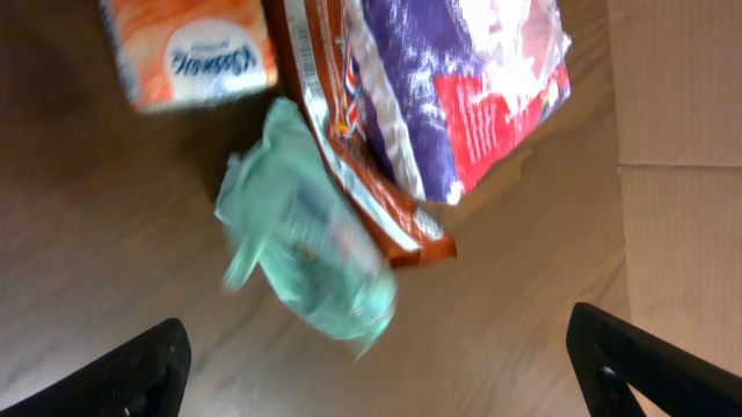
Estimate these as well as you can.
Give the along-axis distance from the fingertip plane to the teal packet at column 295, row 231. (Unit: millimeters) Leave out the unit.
58
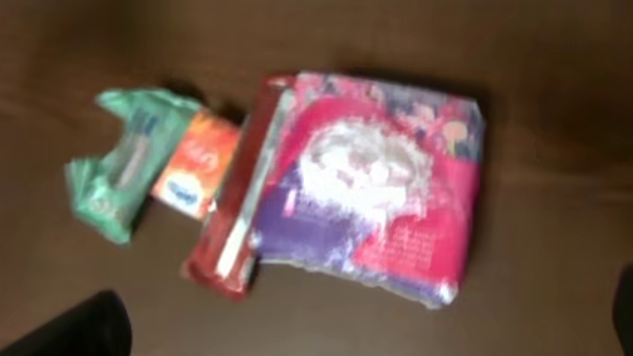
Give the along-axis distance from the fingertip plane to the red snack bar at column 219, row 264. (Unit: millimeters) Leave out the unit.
196
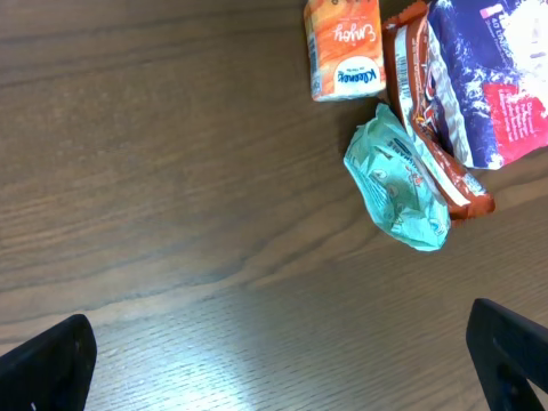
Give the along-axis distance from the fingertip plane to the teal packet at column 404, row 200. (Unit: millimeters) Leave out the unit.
185
